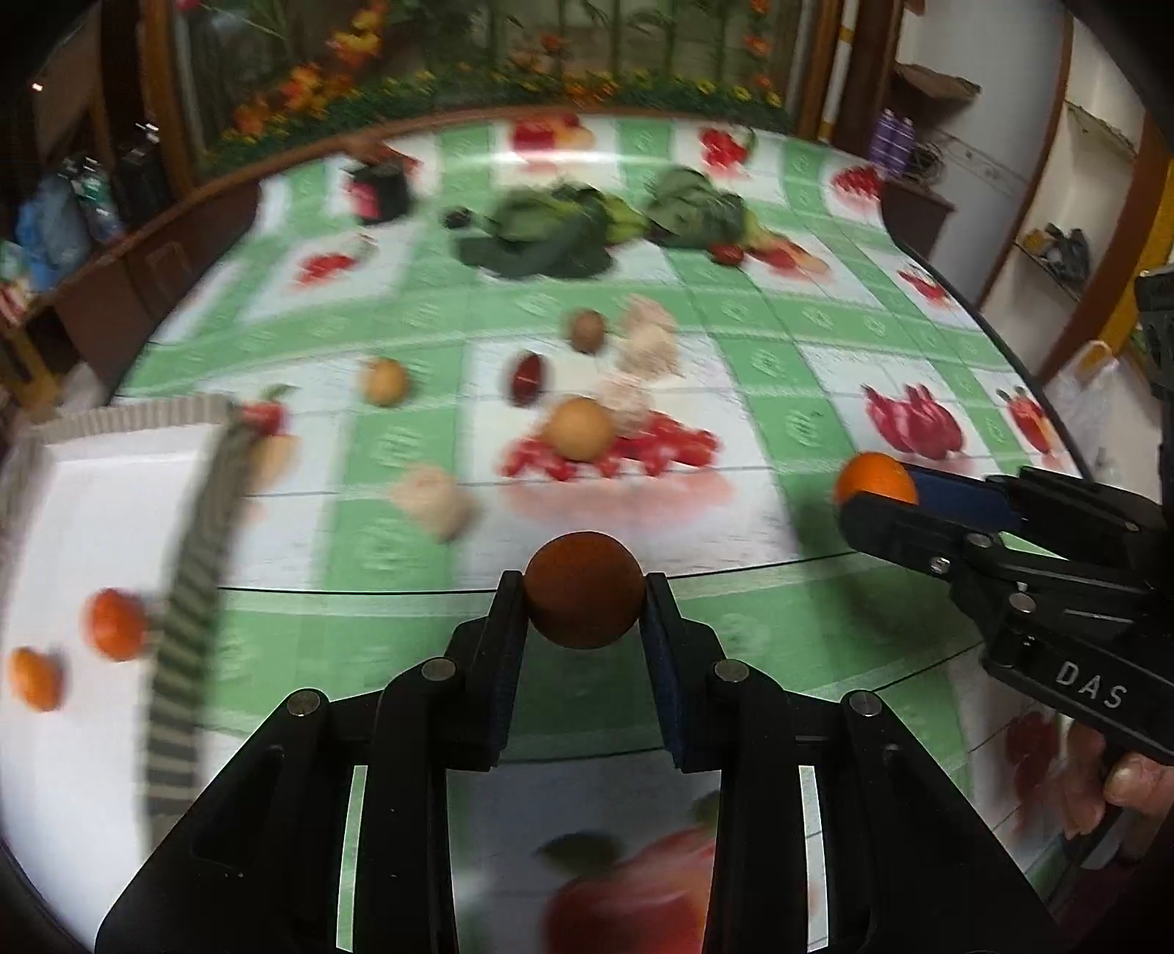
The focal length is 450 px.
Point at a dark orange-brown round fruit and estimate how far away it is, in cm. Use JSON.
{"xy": [584, 591], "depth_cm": 10.7}
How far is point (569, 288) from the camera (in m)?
0.271
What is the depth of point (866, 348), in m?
0.263
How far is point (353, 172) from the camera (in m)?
0.302
